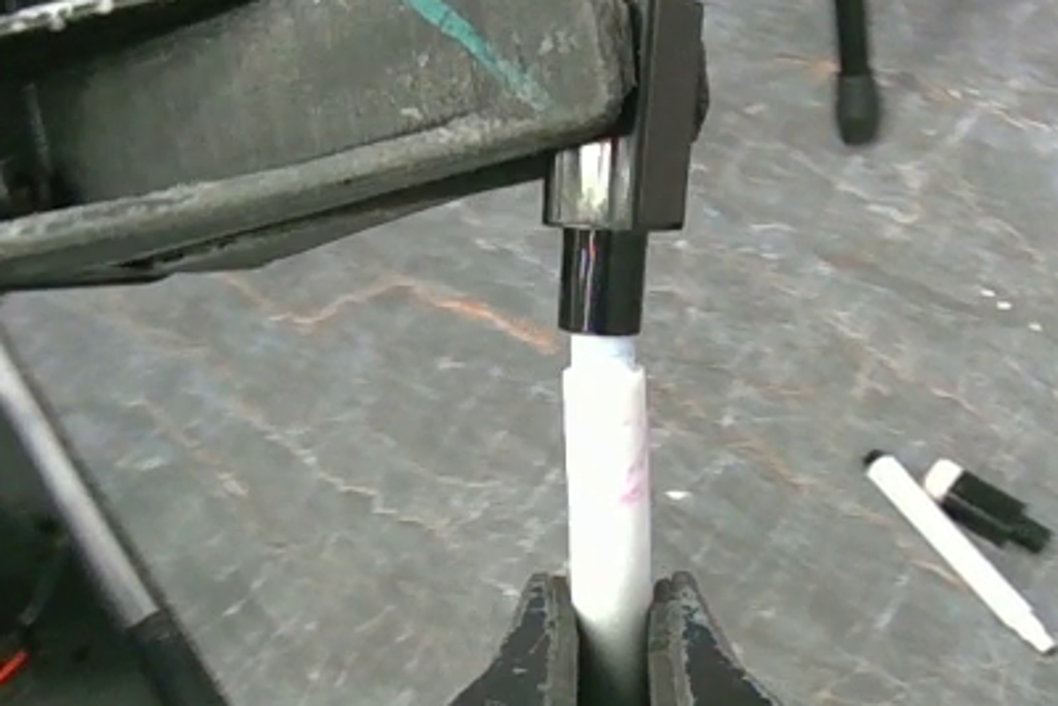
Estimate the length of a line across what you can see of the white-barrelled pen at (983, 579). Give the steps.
Physical size: about 8.2 cm
Opposite edges: (869, 455), (1050, 652)
Size in pixels = sqrt((1050 - 869)^2 + (652 - 455)^2) = 268 px
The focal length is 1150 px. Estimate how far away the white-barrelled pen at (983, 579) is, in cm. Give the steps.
Depth = focal length * physical size / size in pixels = 1150 * 8.2 / 268 = 35.2 cm
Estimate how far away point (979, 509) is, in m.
0.352
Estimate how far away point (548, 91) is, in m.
0.107
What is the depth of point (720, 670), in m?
0.107
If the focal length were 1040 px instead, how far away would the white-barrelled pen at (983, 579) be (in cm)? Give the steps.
Depth = focal length * physical size / size in pixels = 1040 * 8.2 / 268 = 31.8 cm
